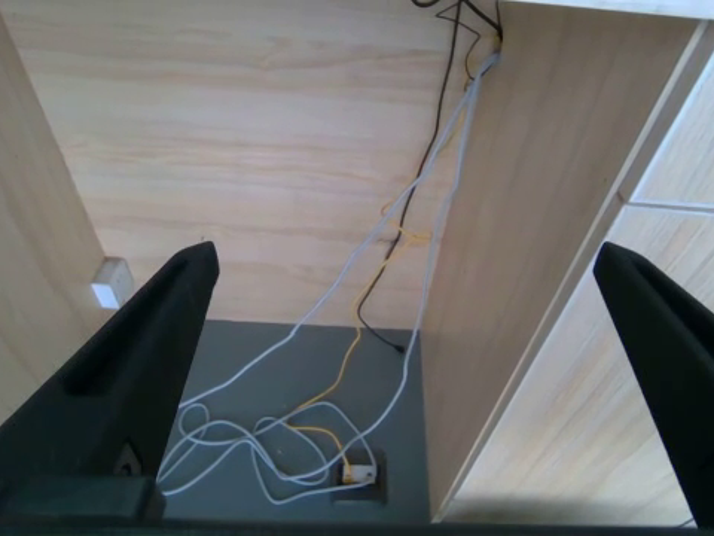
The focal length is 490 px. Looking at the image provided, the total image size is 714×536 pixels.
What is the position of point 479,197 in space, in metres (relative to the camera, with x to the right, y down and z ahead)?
(0.187, -0.106, 0.756)

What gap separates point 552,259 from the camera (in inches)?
18.57

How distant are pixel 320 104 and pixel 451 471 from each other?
64.0cm

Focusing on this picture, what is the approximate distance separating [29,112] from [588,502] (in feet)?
3.611

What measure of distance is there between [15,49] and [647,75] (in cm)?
88.4

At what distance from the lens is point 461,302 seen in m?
0.817

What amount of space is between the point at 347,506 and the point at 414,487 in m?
0.139

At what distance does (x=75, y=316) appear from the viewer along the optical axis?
39.04 inches

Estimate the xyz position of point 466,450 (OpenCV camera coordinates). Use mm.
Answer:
(163, 271, 730)

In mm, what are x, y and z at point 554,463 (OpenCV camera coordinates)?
(274, 273, 680)

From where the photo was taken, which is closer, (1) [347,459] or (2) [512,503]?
(2) [512,503]

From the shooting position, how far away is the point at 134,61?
80.5 cm

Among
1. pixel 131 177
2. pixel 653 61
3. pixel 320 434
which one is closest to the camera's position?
pixel 653 61

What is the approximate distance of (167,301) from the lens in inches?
3.99

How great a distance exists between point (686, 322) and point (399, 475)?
1.001m

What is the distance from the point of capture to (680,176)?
0.333m

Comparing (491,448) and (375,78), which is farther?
(375,78)

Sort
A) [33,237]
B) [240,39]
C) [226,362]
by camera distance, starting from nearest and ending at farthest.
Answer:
[240,39] < [33,237] < [226,362]

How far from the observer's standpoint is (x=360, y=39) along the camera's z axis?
2.491 feet

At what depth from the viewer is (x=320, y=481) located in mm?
998

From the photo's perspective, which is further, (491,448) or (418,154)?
(418,154)

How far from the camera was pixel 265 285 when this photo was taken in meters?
1.146

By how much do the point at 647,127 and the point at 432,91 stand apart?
0.518 metres
